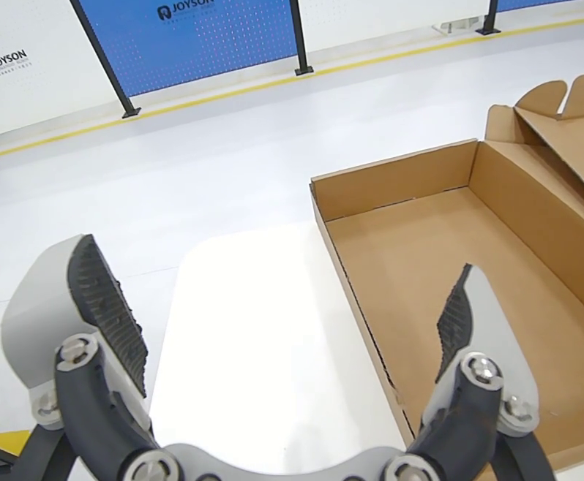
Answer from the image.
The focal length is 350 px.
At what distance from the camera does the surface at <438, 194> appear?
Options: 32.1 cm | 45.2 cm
45.2 cm
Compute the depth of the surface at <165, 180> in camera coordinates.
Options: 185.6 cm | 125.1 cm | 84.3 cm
185.6 cm
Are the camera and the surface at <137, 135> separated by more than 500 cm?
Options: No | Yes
No
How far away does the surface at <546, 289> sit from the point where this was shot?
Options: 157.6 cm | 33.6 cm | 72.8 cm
33.6 cm
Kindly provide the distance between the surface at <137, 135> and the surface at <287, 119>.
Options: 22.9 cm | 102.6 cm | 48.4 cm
102.6 cm
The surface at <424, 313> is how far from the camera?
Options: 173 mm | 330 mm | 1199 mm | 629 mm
330 mm
